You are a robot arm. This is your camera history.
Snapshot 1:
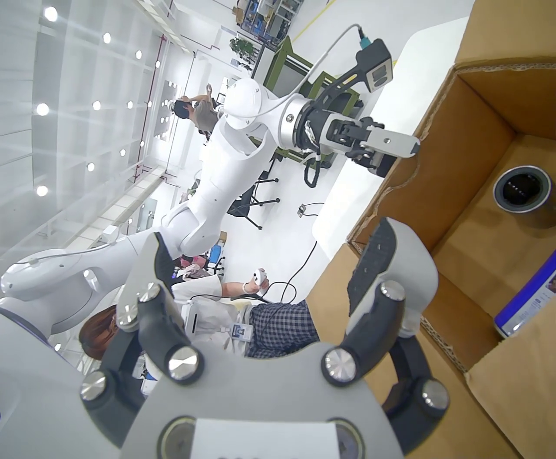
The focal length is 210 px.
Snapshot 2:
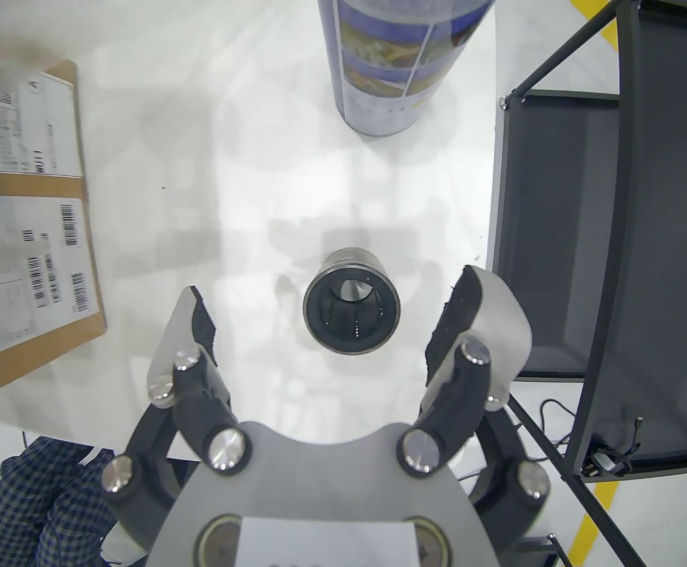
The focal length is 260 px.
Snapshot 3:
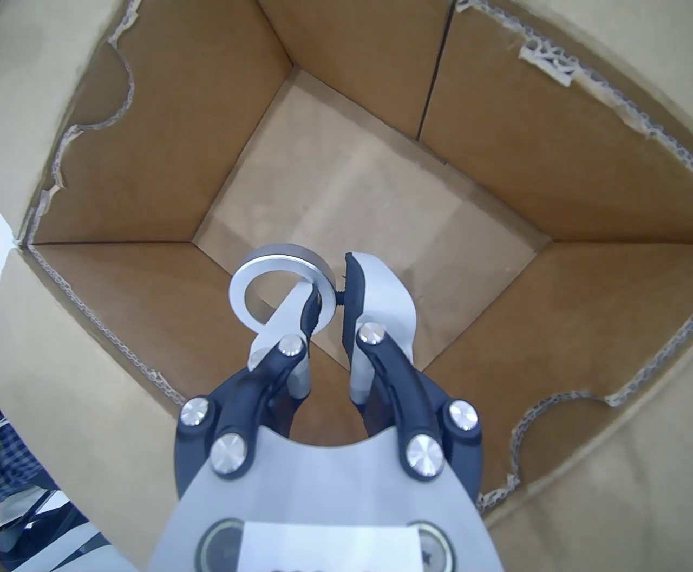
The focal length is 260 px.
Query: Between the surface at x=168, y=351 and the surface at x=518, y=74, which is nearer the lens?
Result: The surface at x=518, y=74
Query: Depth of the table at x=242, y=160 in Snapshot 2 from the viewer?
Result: ~7.4 inches
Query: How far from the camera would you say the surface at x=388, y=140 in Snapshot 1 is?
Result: ~8.2 inches
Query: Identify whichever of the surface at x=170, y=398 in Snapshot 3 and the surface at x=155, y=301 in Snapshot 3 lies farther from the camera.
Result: The surface at x=155, y=301 in Snapshot 3
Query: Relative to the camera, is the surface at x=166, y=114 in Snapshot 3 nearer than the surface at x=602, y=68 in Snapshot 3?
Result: No
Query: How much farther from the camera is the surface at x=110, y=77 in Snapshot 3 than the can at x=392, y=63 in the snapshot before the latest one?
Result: 1.8 inches
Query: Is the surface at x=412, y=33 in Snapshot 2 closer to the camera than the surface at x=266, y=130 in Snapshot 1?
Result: Yes
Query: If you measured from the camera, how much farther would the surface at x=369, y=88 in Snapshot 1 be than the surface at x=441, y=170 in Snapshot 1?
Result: ~1.5 inches
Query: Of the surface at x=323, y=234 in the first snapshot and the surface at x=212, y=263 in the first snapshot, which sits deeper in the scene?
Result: The surface at x=212, y=263 in the first snapshot
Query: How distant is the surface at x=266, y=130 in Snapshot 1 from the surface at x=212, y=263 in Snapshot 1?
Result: ~167.5 inches
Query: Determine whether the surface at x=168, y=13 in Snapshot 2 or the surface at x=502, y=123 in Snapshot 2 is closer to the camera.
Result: The surface at x=168, y=13 in Snapshot 2
